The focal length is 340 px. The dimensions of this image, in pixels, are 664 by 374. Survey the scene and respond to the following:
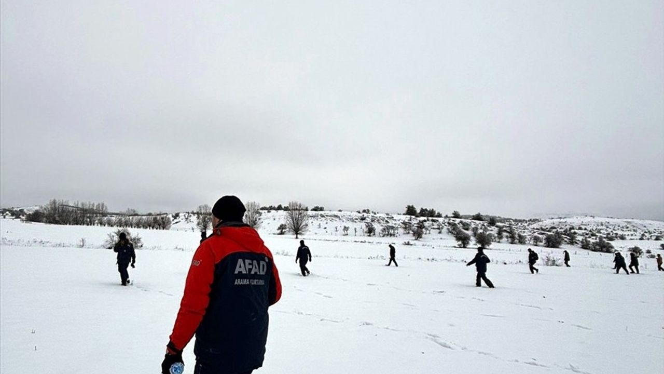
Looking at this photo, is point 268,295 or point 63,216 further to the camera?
point 63,216

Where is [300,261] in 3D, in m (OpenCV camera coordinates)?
(-1.48, 3.49, 15.95)

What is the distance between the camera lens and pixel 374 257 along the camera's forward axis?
101ft

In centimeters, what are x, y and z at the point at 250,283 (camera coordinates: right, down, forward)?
(-69, 82, 285)

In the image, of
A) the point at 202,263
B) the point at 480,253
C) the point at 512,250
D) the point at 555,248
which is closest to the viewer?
the point at 202,263

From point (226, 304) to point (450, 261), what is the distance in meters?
30.2

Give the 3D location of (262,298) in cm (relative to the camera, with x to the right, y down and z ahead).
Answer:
(-62, 99, 300)

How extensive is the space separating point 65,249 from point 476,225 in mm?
71433

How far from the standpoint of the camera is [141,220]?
219ft

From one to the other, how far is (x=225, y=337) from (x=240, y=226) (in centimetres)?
90

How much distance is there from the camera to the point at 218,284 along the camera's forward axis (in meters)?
2.72

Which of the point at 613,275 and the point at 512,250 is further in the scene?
the point at 512,250

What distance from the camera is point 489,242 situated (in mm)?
52438

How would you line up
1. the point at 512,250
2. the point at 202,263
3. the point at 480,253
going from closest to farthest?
the point at 202,263, the point at 480,253, the point at 512,250

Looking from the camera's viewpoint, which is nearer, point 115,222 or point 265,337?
point 265,337

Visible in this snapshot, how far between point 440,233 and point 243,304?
68609 mm

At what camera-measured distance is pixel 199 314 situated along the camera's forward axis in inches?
104

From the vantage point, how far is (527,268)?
2441 centimetres

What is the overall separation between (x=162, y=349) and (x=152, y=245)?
107 feet

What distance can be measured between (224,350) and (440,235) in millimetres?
67403

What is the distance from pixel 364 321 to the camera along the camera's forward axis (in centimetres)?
801

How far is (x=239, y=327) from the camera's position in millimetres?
2740

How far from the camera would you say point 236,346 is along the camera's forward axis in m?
2.73
